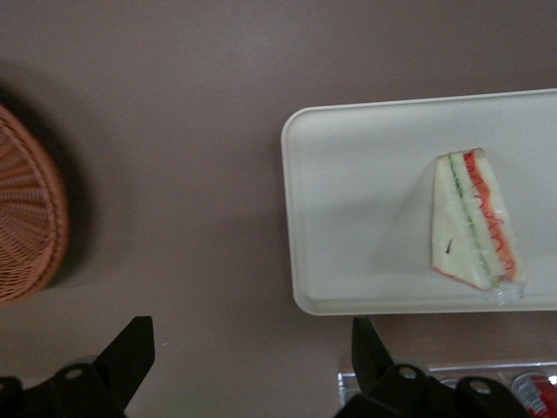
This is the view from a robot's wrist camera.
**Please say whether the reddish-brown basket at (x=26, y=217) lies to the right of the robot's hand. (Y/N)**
N

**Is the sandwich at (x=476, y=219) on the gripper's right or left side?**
right

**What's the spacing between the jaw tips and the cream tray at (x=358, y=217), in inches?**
~10.4in

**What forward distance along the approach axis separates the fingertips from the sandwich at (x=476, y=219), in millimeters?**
~170mm

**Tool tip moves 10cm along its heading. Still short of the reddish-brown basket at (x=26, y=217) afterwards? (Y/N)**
Y

